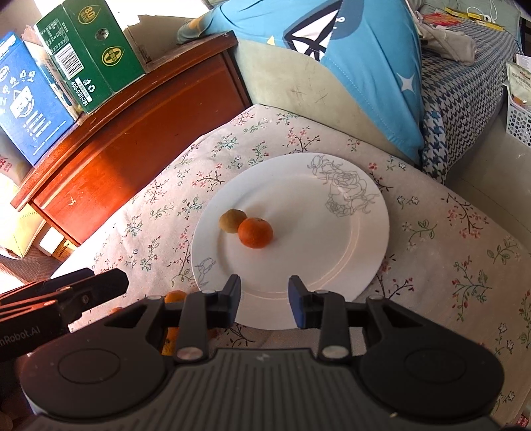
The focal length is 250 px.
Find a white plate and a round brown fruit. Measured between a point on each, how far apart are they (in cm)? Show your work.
White plate: at (325, 210), depth ≈ 24.5 cm
Round brown fruit: at (231, 220), depth ≈ 25.3 cm
Offset in the image plane ≈ 9.6 cm
Depth offset = 25.3 − 24.5 = 0.8 cm
Distance = √(offset in the image plane² + depth offset²) = √(9.6² + 0.8²) = 9.6 cm
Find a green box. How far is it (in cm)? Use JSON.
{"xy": [106, 42], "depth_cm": 22.7}
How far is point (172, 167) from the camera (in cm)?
40.8
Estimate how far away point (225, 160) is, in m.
0.362
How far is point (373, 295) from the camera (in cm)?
17.6
